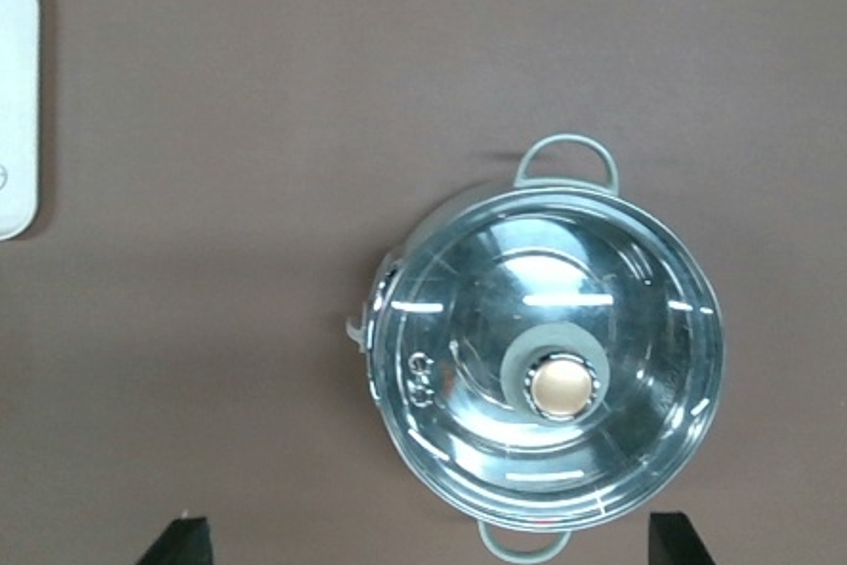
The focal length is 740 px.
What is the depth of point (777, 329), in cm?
64.7
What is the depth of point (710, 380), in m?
0.521
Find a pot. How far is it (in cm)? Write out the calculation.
Location: (537, 333)
Edges: (399, 450), (690, 256)
Size in pixels = sqrt((690 - 399)**2 + (450 - 256)**2) = 350 px
Actual size ~ 24.2 cm
Depth = focal length * actual size / size in pixels = 740 * 24.2 / 350 = 51.2 cm
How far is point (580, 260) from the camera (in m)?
0.594
